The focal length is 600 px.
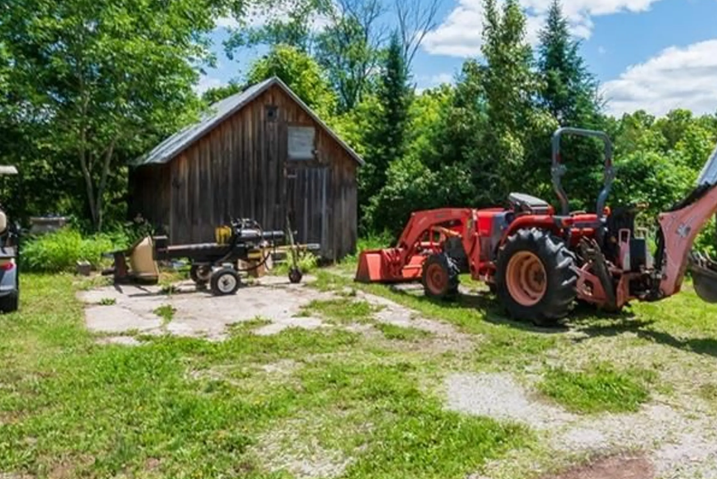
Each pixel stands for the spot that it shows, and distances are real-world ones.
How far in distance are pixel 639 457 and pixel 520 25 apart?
1278cm

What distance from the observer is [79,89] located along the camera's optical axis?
1418 cm

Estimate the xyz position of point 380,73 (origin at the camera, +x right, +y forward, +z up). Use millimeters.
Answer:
(868, 22409, 6262)

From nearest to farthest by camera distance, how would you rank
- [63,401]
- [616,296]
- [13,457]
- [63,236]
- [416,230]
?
1. [13,457]
2. [63,401]
3. [616,296]
4. [416,230]
5. [63,236]

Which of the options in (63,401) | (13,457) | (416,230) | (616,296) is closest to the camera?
(13,457)

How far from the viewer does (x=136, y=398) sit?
514cm

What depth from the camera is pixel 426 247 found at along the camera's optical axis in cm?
1042

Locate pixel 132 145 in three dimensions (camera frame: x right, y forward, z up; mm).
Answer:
(-5496, 15752, 2380)

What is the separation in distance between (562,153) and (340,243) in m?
5.93

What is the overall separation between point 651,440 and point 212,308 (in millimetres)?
6451

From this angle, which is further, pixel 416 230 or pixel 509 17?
pixel 509 17

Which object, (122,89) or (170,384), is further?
(122,89)

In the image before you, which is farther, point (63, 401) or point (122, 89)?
point (122, 89)

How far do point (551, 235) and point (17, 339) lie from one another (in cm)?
621

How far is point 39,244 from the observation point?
12428 millimetres

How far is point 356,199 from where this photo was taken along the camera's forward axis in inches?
604

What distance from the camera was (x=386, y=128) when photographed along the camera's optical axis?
61.2 ft

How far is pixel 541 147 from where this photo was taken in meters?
14.6

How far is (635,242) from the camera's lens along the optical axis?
723cm

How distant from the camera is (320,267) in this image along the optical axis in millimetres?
14088

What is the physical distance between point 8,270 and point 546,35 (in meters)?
12.7

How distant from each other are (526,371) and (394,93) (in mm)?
14104

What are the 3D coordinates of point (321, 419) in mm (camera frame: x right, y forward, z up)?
(-241, 4629, -1299)
